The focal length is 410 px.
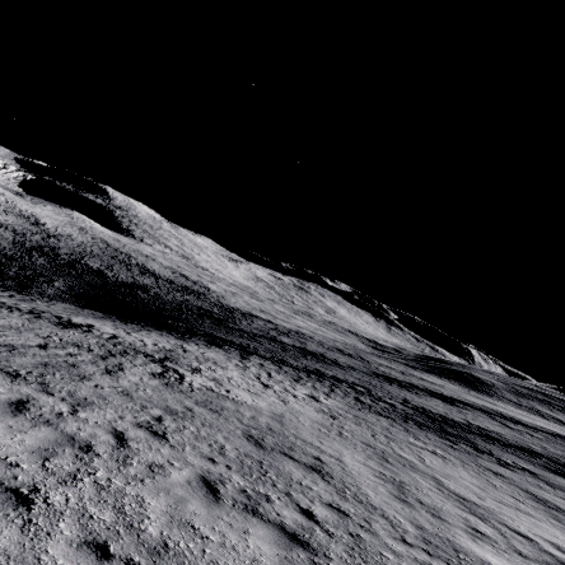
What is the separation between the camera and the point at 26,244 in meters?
78.1

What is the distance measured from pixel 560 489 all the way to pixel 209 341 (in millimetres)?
30278

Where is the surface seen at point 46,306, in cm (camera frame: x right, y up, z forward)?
(-2410, -264, 4048)

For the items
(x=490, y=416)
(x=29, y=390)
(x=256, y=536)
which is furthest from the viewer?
(x=490, y=416)

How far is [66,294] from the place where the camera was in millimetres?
55037

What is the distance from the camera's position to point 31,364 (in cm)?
1114

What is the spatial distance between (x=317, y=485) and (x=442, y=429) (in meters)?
19.5

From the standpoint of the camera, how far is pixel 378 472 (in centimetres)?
1202

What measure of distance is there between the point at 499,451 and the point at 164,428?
21917mm

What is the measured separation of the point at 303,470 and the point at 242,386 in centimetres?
1048

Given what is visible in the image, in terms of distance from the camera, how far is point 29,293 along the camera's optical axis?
1946 inches

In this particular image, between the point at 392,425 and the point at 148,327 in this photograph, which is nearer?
the point at 392,425

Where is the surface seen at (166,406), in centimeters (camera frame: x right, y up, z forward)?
(-339, -367, 1138)

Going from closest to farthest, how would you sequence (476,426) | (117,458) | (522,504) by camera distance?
(117,458) < (522,504) < (476,426)

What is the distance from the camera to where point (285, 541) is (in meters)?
5.87

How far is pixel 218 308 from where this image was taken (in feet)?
259

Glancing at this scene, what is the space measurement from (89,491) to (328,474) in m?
6.51

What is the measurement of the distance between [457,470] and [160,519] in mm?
15033

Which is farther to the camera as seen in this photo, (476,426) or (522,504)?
(476,426)

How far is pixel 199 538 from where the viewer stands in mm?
5124

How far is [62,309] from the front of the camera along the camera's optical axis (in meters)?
40.5

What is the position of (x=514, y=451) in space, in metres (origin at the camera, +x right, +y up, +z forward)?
(14.24, -10.52, 24.63)

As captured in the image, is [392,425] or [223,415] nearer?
[223,415]
